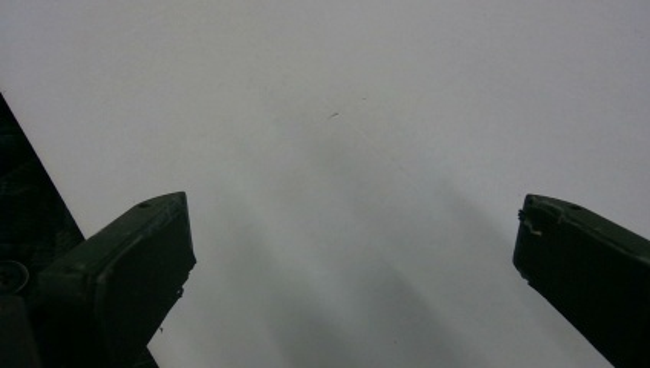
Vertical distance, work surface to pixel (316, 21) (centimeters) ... 0.0
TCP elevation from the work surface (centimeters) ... 3.4
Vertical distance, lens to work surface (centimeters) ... 13.8
